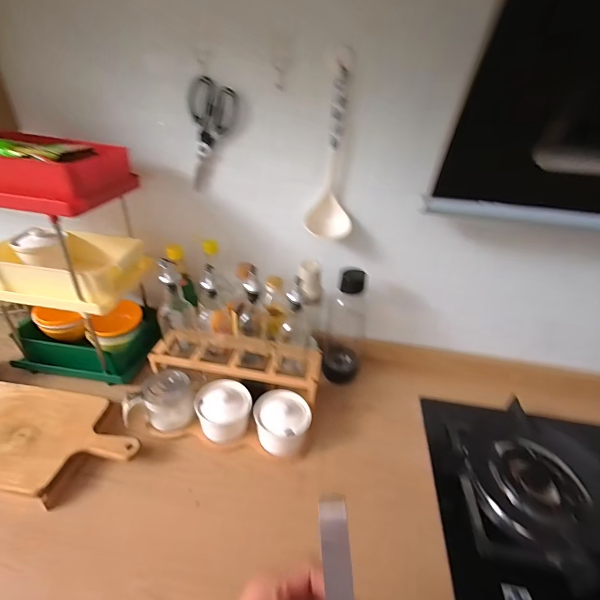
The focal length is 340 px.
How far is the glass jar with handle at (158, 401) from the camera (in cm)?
63.4
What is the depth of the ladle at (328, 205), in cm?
60.3
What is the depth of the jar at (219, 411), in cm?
63.0
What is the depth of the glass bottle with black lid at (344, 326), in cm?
71.2
